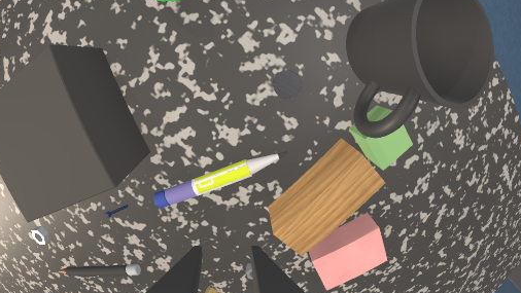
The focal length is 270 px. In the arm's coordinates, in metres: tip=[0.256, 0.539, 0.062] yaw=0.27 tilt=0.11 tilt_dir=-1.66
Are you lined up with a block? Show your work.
Block: at (323, 197)
Where the gripper would land: (232, 170)
Offset right in the image ≈ 0.064 m
Offset up in the image ≈ -0.009 m
Image right, in the arm's axes = (cos(yaw), sin(yaw)) = (cos(0.27), sin(0.27)) = (0.964, 0.267)
Image up, in the arm's axes = (-sin(yaw), cos(yaw)) = (-0.267, 0.964)
Move = offset right × image right + offset up × image up = 0.064 × (0.964, 0.267) + (-0.009) × (-0.267, 0.964) = (0.064, 0.008) m
Goal = tip + move = (0.256, 0.539) + (0.064, 0.008) = (0.320, 0.547) m
Length of the move = √(0.064² + 0.008²) = 0.064 m
Lined up (within 0.02 m)? 0.064 ≥ 0.02, so no
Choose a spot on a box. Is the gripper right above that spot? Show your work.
Box: at (61, 131)
Where the gripper would land: (232, 170)
Offset right in the image ≈ -0.101 m
Offset up in the image ≈ 0.044 m
Image right, in the arm's axes = (cos(yaw), sin(yaw)) = (cos(0.27), sin(0.27)) = (0.964, 0.267)
Image up, in the arm's axes = (-sin(yaw), cos(yaw)) = (-0.267, 0.964)
Move = offset right × image right + offset up × image up = -0.101 × (0.964, 0.267) + 0.044 × (-0.267, 0.964) = (-0.109, 0.015) m
Goal = tip + move = (0.256, 0.539) + (-0.109, 0.015) = (0.147, 0.554) m
Length of the move = √((-0.109)² + 0.015²) = 0.110 m
Lined up (within 0.02 m)? 0.110 ≥ 0.02, so no
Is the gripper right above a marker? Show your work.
Marker: at (213, 180)
Where the gripper would land: (232, 170)
Offset right in the image ≈ -0.014 m
Offset up in the image ≈ -0.007 m
Image right, in the arm's axes = (cos(yaw), sin(yaw)) = (cos(0.27), sin(0.27)) = (0.964, 0.267)
Image up, in the arm's axes = (-sin(yaw), cos(yaw)) = (-0.267, 0.964)
Move = offset right × image right + offset up × image up = -0.014 × (0.964, 0.267) + (-0.007) × (-0.267, 0.964) = (-0.012, -0.010) m
Goal = tip + move = (0.256, 0.539) + (-0.012, -0.010) = (0.244, 0.529) m
Length of the move = √((-0.012)² + (-0.010)²) = 0.016 m
Lined up (within 0.02 m)? 0.016 < 0.02, so yes
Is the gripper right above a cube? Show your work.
Cube: at (384, 145)
Where the gripper would land: (232, 170)
Offset right in the image ≈ 0.111 m
Offset up in the image ≈ 0.025 m
Image right, in the arm's axes = (cos(yaw), sin(yaw)) = (cos(0.27), sin(0.27)) = (0.964, 0.267)
Image up, in the arm's axes = (-sin(yaw), cos(yaw)) = (-0.267, 0.964)
Move = offset right × image right + offset up × image up = 0.111 × (0.964, 0.267) + 0.025 × (-0.267, 0.964) = (0.100, 0.054) m
Goal = tip + move = (0.256, 0.539) + (0.100, 0.054) = (0.356, 0.593) m
Length of the move = √(0.100² + 0.054²) = 0.114 m
Lined up (within 0.02 m)? 0.114 ≥ 0.02, so no
